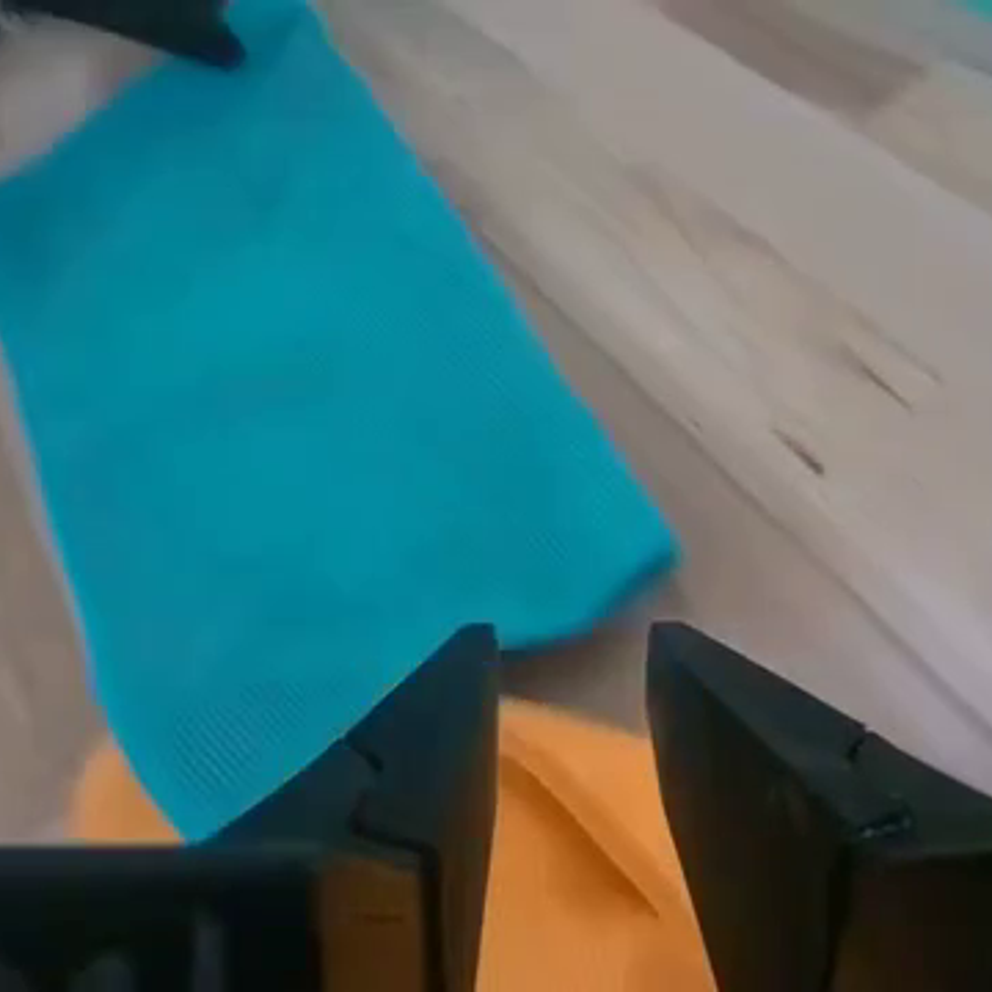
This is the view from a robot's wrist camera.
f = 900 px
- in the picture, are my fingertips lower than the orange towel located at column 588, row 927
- no
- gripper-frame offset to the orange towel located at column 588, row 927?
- right: 0.8 cm, then down: 8.0 cm, then forward: 3.4 cm
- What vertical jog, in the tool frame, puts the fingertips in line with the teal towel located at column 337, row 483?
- down: 2.3 cm
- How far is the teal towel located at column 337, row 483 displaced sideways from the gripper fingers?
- left: 5.1 cm
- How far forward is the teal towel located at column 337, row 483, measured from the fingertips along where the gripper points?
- 12.8 cm
